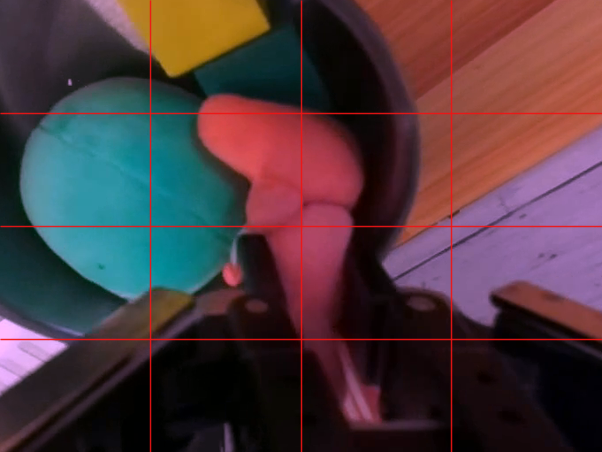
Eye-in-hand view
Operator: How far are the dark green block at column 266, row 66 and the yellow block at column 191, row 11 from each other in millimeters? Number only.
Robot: 26
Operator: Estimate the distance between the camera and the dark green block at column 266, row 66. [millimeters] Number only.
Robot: 178
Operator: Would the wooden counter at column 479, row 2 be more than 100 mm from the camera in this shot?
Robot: yes
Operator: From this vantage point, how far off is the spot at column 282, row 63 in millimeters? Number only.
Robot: 177
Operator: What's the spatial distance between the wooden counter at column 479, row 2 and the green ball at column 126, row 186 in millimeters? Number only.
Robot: 120
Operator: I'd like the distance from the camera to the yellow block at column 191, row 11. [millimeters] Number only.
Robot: 166
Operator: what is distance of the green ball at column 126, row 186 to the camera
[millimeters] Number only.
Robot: 164
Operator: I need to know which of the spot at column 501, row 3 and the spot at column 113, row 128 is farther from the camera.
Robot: spot at column 501, row 3
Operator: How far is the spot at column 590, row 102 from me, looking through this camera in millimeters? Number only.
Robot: 228
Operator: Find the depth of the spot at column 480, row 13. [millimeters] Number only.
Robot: 205
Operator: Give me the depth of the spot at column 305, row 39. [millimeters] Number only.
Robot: 177
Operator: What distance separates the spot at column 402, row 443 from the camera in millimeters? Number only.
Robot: 97
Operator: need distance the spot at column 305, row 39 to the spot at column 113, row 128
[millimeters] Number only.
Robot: 57
